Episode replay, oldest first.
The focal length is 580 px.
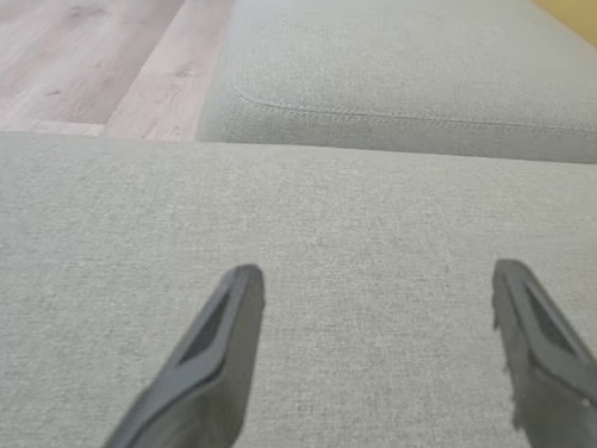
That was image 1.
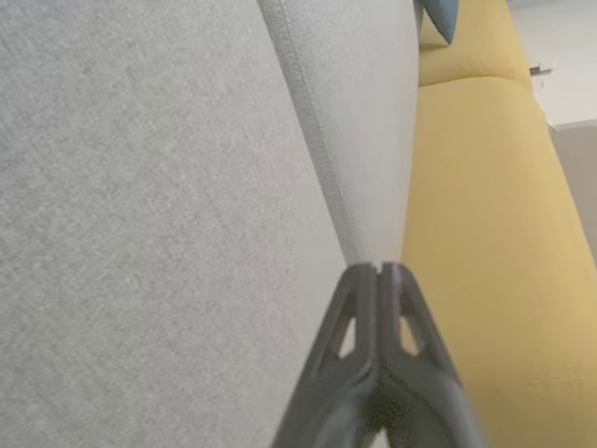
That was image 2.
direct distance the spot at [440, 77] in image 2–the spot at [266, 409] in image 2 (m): 1.568
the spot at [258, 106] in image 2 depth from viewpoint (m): 0.357
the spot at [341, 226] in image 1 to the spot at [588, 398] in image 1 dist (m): 0.254
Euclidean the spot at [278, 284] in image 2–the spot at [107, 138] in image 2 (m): 0.146
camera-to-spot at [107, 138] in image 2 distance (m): 0.216
